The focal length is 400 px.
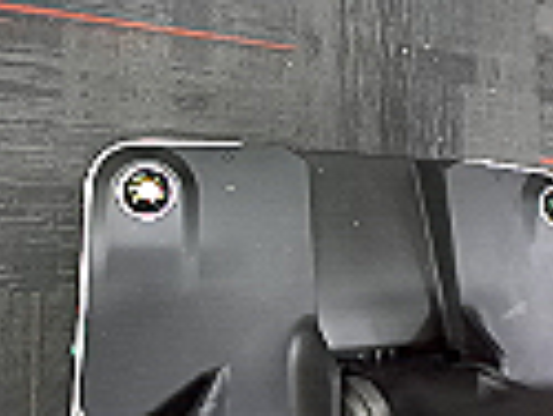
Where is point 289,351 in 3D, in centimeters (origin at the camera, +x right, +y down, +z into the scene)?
(1.3, 14.3, 39.1)

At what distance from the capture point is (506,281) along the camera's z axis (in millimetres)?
507

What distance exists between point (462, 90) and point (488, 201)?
0.443 meters

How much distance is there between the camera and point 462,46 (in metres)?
0.878

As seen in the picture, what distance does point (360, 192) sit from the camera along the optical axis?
0.512 metres

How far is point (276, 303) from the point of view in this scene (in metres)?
0.400

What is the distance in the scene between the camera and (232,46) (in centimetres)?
69.8

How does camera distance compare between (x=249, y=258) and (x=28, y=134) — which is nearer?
(x=249, y=258)

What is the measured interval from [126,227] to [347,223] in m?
0.259

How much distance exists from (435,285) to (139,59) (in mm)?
560

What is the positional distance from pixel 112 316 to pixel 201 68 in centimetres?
46.8

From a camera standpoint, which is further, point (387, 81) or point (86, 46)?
point (387, 81)

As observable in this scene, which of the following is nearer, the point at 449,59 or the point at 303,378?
the point at 303,378

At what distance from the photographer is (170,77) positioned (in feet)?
2.165

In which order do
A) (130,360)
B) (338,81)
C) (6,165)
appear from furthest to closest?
(338,81) > (6,165) > (130,360)

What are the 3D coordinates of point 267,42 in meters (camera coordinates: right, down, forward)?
(-0.016, -0.298, 0.721)

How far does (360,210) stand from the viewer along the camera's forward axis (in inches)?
19.82

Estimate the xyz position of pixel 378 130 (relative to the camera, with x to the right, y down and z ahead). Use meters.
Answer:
(0.202, -0.153, 0.792)

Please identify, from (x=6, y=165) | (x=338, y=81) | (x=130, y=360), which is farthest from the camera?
(x=338, y=81)

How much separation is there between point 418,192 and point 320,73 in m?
0.335

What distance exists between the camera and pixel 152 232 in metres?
0.373

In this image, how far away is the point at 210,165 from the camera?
0.409m

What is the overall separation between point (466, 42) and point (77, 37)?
781mm
